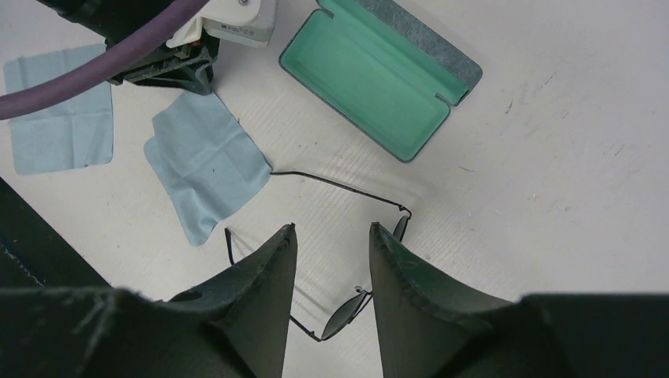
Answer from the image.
Going straight from the green case at [365, 55] to the light blue cloth at [205, 157] covers 19.4cm.
A gripper closing on the light blue cloth at [205, 157] needs an opening of about 10.8cm.
